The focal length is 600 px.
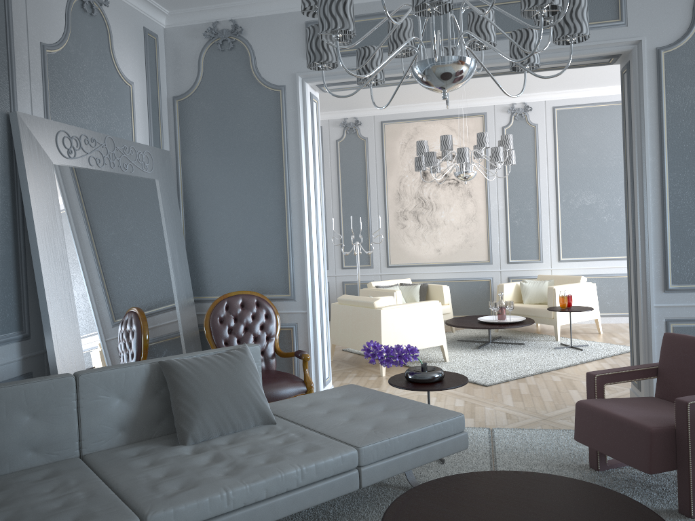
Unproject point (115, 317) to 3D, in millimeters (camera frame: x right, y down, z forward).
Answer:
(-1250, 362, 3245)

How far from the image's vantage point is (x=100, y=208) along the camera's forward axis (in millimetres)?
3263

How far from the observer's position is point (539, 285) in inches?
262

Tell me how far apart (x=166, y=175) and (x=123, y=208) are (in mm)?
597

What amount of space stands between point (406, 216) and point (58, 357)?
5282 millimetres

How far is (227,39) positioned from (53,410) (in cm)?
276

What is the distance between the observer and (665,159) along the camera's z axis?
3.53 m

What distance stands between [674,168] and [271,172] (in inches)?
97.9

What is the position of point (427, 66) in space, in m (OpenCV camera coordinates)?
(0.28, -0.63, 2.06)

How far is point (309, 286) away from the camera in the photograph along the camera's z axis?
4035mm

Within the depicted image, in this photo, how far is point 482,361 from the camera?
17.2 feet

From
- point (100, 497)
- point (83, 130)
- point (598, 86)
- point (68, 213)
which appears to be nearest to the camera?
point (100, 497)

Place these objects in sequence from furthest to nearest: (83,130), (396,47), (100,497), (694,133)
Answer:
(694,133), (83,130), (396,47), (100,497)

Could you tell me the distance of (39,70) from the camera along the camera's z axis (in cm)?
296

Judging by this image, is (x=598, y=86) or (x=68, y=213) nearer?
(x=68, y=213)

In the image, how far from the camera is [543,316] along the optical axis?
616 cm

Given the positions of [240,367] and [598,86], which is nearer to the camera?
[240,367]

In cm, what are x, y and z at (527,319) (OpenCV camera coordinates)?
(181, 70, 605)

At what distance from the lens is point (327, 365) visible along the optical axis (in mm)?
4240

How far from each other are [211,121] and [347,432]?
2545 mm

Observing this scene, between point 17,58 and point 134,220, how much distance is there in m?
1.08

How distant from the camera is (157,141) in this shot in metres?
4.05

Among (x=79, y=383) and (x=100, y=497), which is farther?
(x=79, y=383)
